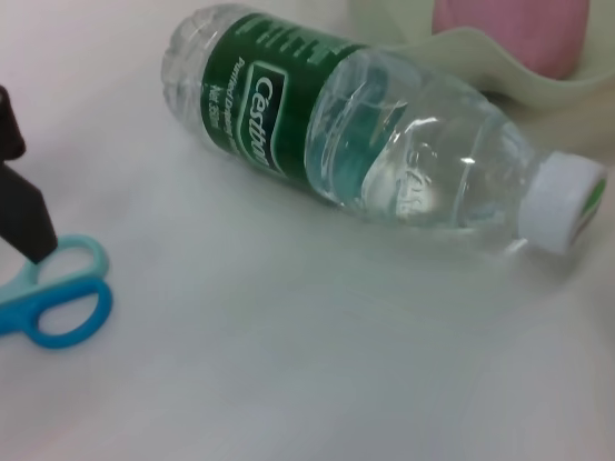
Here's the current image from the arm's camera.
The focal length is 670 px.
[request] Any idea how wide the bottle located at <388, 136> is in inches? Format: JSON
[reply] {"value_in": 2.2}
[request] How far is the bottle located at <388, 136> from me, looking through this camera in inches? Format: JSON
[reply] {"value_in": 9.1}
